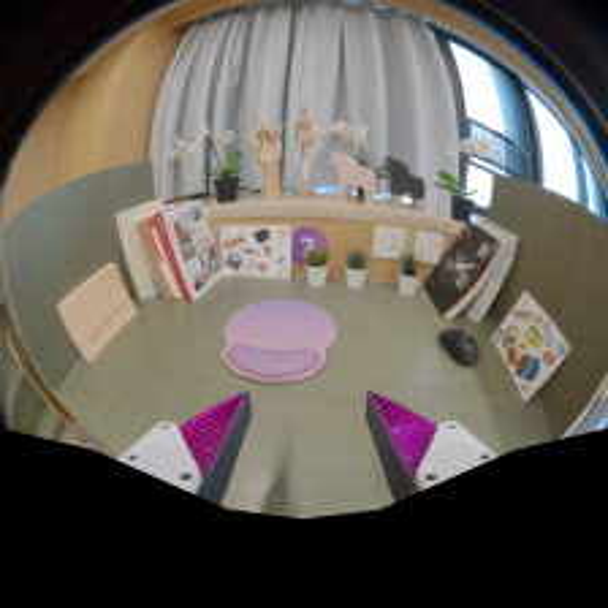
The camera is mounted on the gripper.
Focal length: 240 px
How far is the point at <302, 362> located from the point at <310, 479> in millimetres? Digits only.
199

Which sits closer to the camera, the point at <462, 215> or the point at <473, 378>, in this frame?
point at <473, 378>

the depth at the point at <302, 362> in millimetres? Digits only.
394

